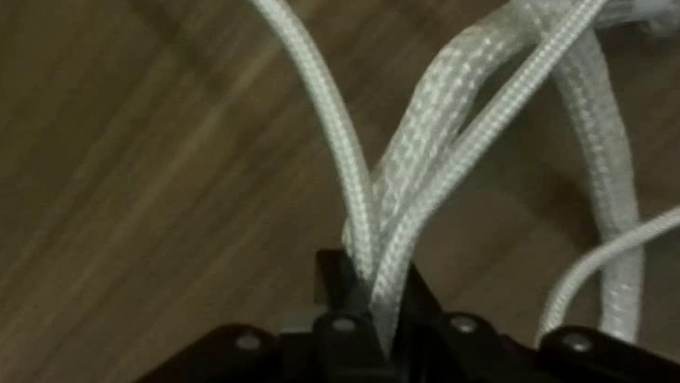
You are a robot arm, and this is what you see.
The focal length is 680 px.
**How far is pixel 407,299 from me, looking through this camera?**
It's 0.154 m away.

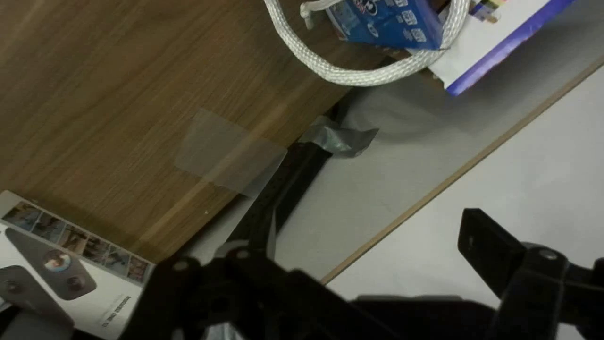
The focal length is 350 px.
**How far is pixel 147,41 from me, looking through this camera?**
It's 0.413 m away.

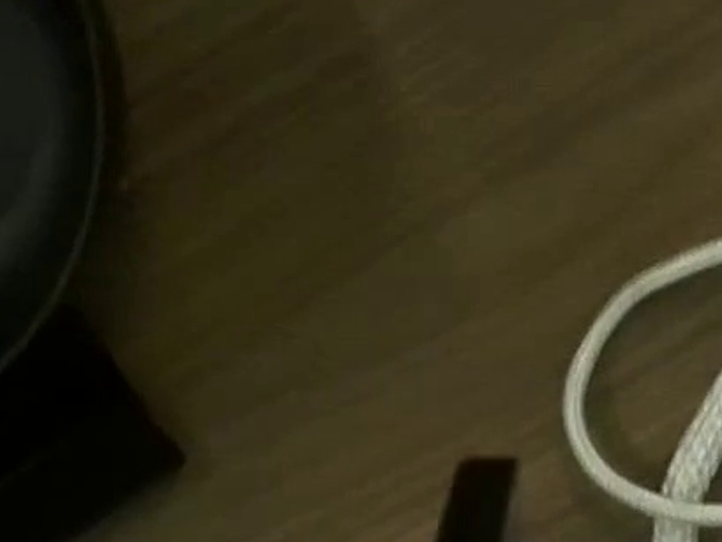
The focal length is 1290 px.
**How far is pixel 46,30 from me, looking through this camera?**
It's 0.395 m away.

